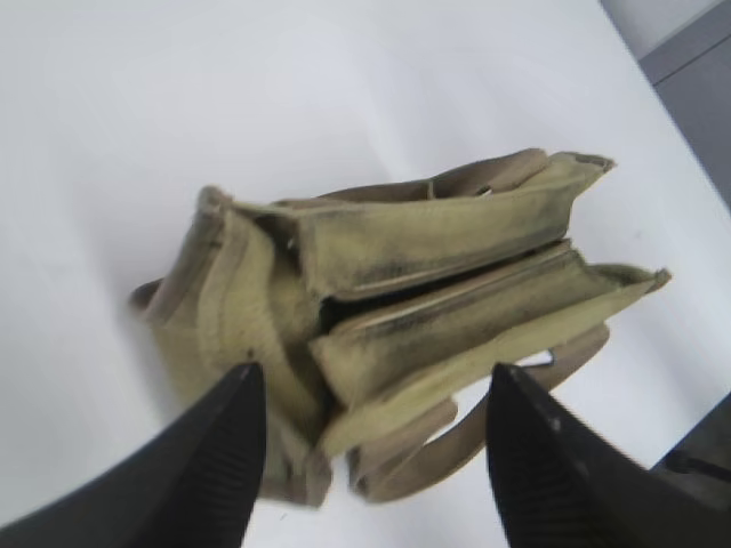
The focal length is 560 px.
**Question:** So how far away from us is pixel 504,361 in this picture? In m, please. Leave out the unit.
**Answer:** 0.253

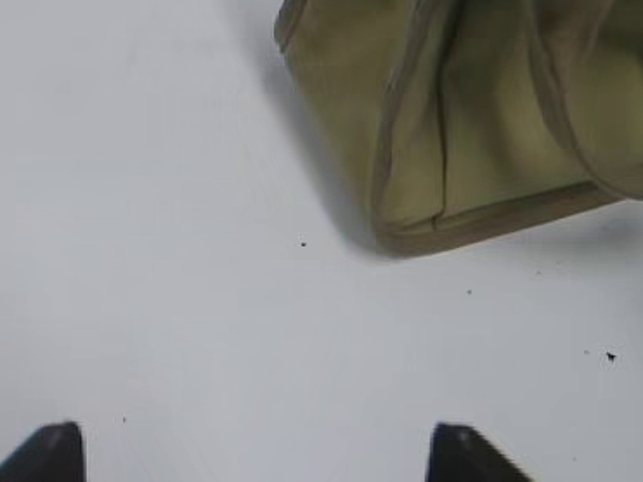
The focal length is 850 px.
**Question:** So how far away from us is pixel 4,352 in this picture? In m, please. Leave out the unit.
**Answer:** 0.379

